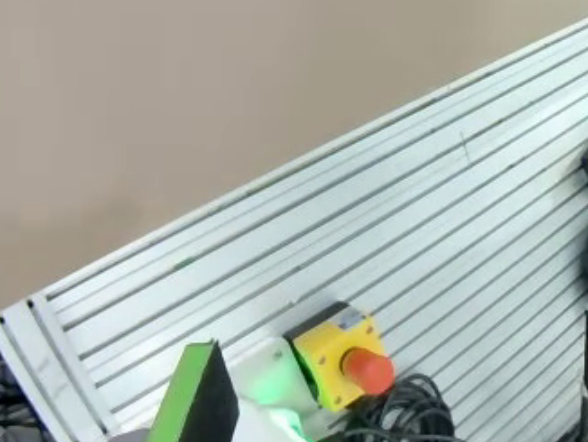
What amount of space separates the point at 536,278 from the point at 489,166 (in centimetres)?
18.5

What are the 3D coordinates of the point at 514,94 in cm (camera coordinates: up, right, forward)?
(15.3, 26.8, 75.5)

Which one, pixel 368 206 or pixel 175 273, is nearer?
pixel 175 273

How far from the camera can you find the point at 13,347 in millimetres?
531

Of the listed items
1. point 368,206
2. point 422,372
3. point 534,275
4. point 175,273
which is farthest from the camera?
point 534,275

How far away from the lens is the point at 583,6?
60.0 centimetres

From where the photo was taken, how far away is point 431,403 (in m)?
0.742

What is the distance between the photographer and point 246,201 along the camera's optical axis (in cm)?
61.3

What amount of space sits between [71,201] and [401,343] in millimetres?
448

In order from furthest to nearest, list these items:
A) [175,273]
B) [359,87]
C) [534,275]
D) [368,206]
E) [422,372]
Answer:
[534,275]
[422,372]
[368,206]
[175,273]
[359,87]

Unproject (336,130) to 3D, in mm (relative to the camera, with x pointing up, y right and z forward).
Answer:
(67, 31, 484)

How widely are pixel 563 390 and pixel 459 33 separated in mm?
625

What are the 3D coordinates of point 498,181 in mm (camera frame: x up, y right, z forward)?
(46, 247, 765)

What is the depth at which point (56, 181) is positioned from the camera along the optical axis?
394 millimetres

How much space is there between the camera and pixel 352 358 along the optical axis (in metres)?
0.608

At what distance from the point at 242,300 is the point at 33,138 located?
0.975ft

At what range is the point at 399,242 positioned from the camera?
707 mm

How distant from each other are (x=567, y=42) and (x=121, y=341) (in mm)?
654

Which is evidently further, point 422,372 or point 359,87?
point 422,372

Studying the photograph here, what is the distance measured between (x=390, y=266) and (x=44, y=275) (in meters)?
0.405

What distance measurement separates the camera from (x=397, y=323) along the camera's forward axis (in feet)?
2.372

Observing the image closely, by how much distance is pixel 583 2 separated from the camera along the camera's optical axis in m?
0.599

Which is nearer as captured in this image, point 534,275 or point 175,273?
point 175,273
